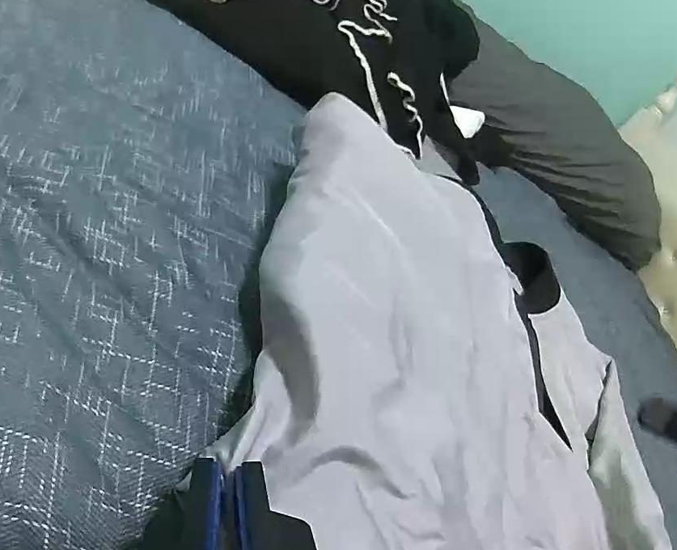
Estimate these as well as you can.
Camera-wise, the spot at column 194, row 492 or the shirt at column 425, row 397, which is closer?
the spot at column 194, row 492
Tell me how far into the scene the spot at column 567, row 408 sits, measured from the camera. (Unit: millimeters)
364 millimetres
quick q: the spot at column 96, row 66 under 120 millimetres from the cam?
no
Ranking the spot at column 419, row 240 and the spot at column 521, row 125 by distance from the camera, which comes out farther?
the spot at column 521, row 125
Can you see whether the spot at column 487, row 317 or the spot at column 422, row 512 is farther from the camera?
the spot at column 487, row 317
